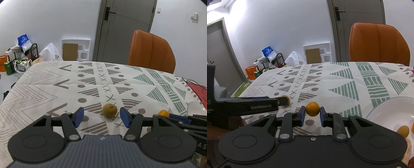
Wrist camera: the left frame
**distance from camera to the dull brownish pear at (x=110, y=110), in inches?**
6.6 inches, roughly.

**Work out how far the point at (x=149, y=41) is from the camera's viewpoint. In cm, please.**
I'd estimate 56.7 centimeters.

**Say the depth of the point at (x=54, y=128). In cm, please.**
I'd say 13.3 centimeters.

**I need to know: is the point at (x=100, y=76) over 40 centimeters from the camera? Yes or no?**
no

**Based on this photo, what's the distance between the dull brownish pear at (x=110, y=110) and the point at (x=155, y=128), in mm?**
They're about 109 millimeters apart.

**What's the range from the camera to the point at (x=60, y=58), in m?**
Approximately 1.279 meters.

